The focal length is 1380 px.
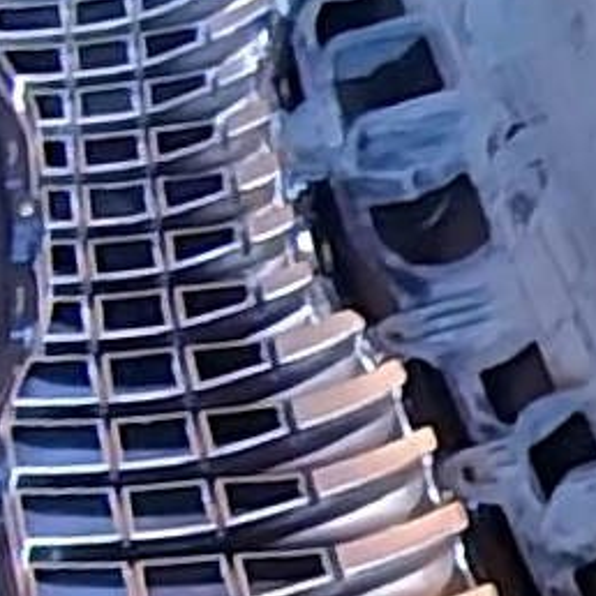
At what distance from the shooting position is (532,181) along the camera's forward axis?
22.85 inches

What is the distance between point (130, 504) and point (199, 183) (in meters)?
0.203

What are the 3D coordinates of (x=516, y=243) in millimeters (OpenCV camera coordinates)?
(94, -23, 592)

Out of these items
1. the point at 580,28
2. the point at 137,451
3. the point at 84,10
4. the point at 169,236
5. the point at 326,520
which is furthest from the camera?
the point at 84,10

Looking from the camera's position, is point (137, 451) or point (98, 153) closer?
point (137, 451)

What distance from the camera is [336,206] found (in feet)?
2.230

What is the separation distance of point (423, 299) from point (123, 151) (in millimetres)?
214

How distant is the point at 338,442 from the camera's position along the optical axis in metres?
0.597

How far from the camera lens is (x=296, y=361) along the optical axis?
628 millimetres

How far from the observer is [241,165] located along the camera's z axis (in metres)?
0.727

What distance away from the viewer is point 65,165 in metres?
0.743

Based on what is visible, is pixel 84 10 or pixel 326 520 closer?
pixel 326 520

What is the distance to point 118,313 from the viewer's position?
0.683m

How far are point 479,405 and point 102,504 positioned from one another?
17.0 centimetres

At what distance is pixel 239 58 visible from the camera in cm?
78.3

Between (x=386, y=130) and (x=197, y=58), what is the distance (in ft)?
0.577

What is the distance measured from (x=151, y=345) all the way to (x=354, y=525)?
0.143 meters

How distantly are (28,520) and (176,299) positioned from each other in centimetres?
13.7

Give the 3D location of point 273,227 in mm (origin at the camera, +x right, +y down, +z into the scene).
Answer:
(-12, -35, 691)

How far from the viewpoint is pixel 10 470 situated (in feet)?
1.947

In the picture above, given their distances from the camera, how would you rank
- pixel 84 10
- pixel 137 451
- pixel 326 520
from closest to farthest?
pixel 326 520 < pixel 137 451 < pixel 84 10

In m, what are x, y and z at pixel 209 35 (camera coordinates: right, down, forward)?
(-0.052, -0.152, 0.799)
